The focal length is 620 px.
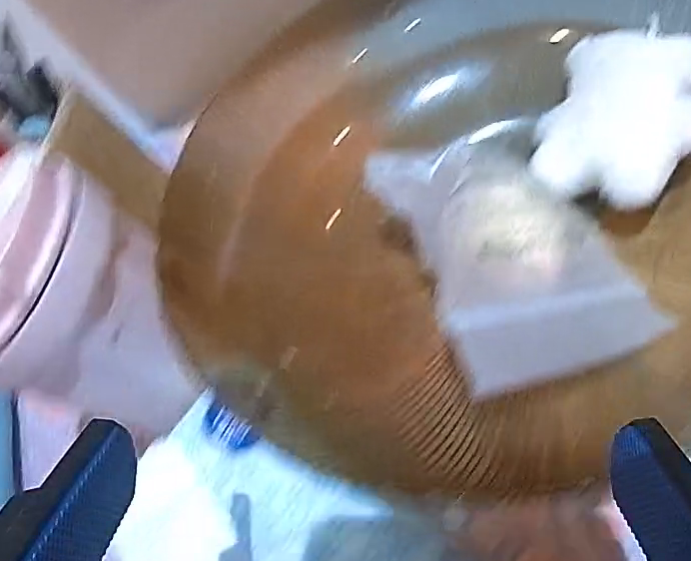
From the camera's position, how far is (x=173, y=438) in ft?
0.72

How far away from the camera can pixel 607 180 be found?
0.737 ft

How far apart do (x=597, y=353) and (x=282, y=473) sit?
11.6 centimetres

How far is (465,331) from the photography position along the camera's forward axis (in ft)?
0.63

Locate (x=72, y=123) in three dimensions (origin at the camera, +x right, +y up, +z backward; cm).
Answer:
(-13.0, 7.3, -26.4)

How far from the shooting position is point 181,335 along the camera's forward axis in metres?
0.21

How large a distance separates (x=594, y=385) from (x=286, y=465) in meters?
0.11

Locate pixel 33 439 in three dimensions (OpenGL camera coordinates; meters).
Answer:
(-0.199, -0.103, -0.347)

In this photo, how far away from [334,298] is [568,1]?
19.7 centimetres

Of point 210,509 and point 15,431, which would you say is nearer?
point 210,509

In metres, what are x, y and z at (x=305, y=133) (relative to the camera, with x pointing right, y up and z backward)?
(-0.022, 0.079, -0.324)

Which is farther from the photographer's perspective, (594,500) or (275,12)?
(275,12)

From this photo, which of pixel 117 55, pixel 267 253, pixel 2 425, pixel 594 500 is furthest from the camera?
pixel 117 55

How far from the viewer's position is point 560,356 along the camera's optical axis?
7.81 inches

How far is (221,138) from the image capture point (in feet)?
0.95

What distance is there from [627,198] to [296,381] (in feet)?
0.48

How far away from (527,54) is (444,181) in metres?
0.14

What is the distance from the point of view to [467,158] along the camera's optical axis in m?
0.22

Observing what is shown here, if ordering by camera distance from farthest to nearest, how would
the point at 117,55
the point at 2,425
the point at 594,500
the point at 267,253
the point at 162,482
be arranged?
the point at 117,55
the point at 2,425
the point at 267,253
the point at 162,482
the point at 594,500

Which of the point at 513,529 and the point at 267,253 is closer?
the point at 513,529

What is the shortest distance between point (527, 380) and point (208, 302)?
126 mm

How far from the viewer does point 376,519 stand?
0.17 m

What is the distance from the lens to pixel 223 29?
43.7 cm
